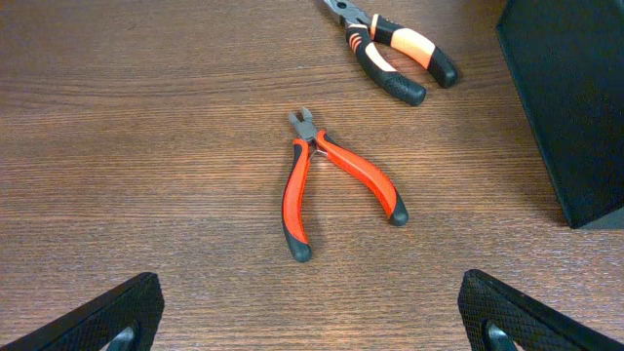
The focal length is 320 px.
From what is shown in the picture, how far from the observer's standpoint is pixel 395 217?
18.5 centimetres

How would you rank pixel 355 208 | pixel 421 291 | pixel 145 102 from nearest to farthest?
pixel 421 291
pixel 355 208
pixel 145 102

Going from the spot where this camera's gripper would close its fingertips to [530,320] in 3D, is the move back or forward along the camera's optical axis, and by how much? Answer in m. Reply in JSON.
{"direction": "back", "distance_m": 0.030}

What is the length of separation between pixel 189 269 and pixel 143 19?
262 millimetres

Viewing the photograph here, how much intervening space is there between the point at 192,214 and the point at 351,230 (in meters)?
0.104

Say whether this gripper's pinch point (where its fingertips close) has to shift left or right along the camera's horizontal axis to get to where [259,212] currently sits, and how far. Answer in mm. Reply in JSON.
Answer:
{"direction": "left", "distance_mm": 33}

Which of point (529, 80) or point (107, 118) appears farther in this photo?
point (107, 118)

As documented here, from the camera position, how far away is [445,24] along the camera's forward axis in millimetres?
277

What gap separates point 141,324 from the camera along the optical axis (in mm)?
85

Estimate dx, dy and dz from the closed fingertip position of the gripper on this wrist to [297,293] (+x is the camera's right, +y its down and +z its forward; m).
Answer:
(-0.007, 0.033, 0.084)

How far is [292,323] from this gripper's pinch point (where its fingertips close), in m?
0.091

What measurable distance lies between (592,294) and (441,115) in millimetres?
137

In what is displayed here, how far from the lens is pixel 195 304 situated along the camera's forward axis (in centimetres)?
18.1

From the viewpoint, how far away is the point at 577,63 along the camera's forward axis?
0.571 ft

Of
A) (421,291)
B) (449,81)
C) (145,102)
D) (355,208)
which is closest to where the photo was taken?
(421,291)

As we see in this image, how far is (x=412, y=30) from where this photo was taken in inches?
9.91

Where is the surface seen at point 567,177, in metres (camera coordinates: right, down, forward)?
(0.150, 0.001, 0.184)

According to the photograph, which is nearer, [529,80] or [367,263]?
[367,263]

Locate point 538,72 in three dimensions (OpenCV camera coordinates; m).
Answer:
(0.150, -0.069, 0.208)

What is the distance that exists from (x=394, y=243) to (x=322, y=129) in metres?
0.097

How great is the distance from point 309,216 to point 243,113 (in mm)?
101

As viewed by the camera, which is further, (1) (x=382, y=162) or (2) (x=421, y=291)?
(1) (x=382, y=162)

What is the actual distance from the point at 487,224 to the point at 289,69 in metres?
0.188

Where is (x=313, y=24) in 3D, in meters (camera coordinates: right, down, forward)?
(0.001, -0.139, 0.290)

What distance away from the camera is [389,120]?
23.2 cm

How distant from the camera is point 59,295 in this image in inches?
7.43

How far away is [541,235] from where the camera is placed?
0.184 meters
